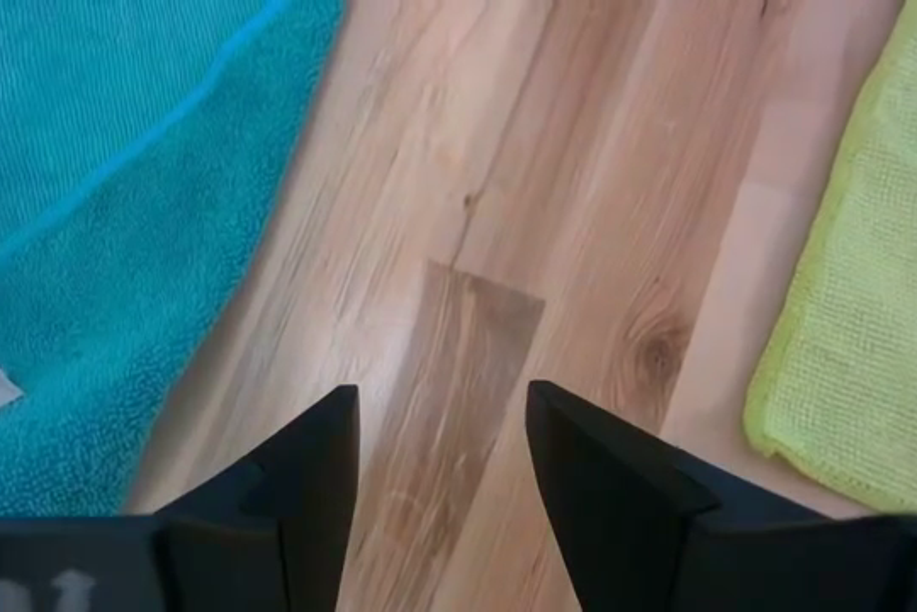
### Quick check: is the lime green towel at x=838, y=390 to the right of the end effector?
Yes

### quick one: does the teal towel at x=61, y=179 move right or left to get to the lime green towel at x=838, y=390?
right

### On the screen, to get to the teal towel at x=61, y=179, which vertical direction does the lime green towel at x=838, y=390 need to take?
up

